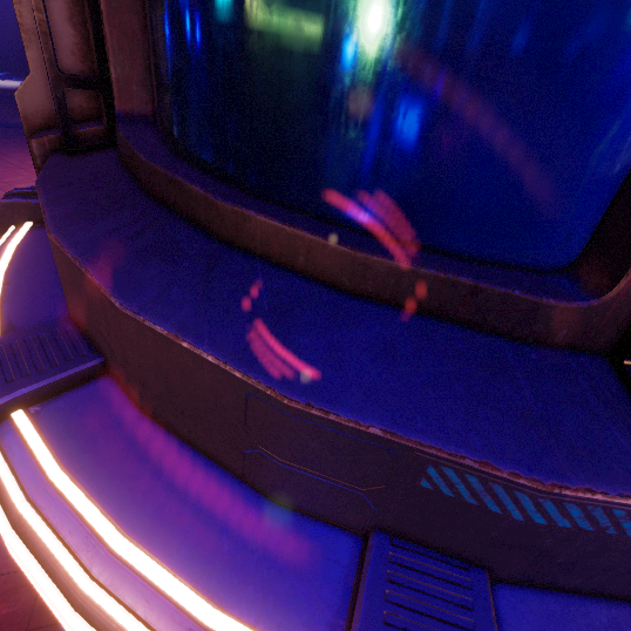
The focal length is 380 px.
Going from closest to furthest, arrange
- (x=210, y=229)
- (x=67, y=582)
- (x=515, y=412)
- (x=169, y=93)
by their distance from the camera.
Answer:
(x=515, y=412) → (x=67, y=582) → (x=210, y=229) → (x=169, y=93)

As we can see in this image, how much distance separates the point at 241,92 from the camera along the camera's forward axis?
1647 millimetres

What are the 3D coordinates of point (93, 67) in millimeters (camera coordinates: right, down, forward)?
(-1846, -2067, 3055)

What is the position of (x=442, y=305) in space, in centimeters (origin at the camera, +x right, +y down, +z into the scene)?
(52, -4, 151)

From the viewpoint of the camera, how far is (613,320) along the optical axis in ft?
4.58

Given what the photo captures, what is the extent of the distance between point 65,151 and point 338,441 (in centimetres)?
305

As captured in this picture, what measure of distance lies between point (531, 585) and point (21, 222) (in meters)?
4.37

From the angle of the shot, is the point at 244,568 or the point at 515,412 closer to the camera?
the point at 515,412

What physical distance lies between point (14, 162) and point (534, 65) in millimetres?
22513

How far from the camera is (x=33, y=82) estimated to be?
301cm

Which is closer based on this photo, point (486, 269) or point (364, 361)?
point (364, 361)

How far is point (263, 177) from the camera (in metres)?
1.78

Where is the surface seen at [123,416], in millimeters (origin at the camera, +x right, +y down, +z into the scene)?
(-961, 505, 1928)

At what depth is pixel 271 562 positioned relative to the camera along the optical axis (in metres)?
1.50

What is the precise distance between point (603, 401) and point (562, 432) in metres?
0.24

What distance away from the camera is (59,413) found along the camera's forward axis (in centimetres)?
190

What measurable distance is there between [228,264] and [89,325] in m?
0.92

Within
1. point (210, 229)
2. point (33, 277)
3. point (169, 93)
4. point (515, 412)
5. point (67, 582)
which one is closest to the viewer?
point (515, 412)

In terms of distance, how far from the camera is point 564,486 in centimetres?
116

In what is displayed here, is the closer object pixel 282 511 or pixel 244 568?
pixel 244 568

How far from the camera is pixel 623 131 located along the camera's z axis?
4.04 ft

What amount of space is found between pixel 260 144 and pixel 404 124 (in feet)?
2.22

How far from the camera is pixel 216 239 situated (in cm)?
185
